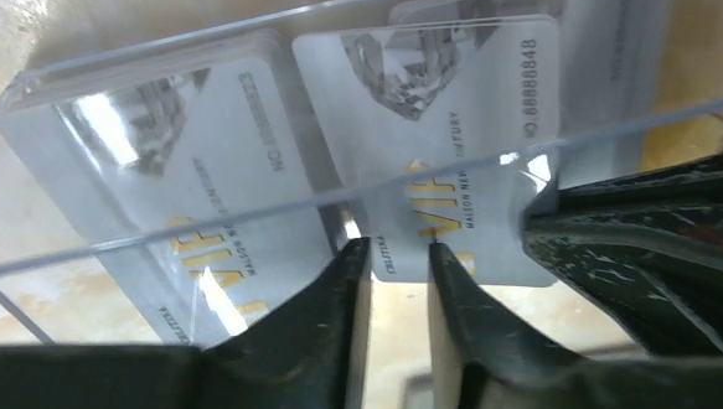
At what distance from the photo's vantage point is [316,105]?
119 millimetres

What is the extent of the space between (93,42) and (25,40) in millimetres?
13

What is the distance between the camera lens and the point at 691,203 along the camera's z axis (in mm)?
94

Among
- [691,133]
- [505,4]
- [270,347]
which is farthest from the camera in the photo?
[691,133]

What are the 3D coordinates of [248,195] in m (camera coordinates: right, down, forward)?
(-0.026, -0.002, 0.125)

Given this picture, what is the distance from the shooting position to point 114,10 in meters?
0.110

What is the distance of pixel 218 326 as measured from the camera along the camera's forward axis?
0.155m

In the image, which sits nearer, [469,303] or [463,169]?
[469,303]

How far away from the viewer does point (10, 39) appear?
4.38 inches

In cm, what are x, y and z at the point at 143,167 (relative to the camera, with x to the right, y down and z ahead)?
(-4.6, -0.8, 11.7)

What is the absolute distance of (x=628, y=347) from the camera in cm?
23.6

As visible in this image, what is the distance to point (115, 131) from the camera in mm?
111

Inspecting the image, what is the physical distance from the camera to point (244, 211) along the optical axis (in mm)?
128

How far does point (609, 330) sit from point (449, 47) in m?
0.171

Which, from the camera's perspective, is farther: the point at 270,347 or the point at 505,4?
the point at 505,4

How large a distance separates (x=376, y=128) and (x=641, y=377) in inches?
3.71

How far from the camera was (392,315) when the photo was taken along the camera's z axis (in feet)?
0.634

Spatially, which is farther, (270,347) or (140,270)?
(140,270)

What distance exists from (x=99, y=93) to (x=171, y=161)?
1.9 cm

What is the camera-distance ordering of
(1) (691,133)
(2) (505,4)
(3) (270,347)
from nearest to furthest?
(3) (270,347) < (2) (505,4) < (1) (691,133)

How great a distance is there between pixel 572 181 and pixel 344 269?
0.064m

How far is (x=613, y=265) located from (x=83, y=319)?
15.3 centimetres

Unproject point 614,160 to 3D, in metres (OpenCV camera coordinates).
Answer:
(0.065, -0.011, 0.133)
